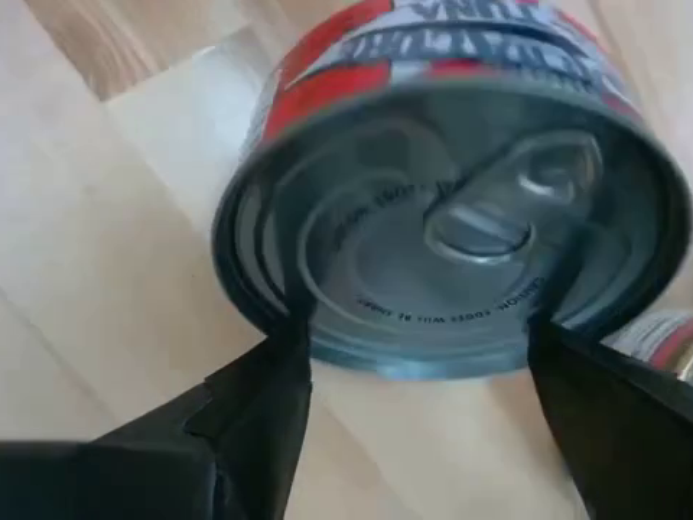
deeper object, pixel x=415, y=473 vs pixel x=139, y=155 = pixel x=415, y=473
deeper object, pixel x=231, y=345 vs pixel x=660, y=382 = pixel x=231, y=345
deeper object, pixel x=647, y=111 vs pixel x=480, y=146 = pixel x=647, y=111
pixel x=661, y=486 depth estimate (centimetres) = 6.2
